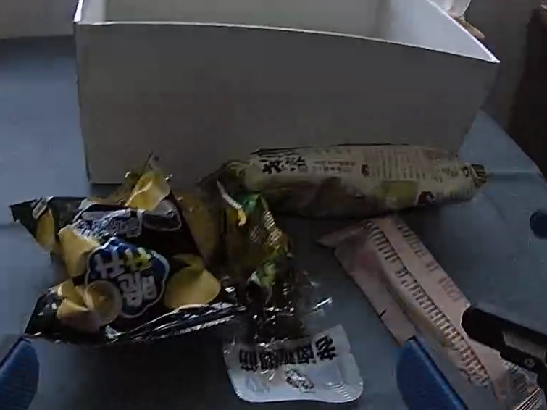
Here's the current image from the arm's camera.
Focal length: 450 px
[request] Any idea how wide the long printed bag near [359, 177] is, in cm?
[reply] About 5 cm across.
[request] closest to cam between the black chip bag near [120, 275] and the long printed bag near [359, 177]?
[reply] The black chip bag is closer to the camera.
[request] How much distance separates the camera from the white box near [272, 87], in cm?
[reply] I'd say 26 cm.
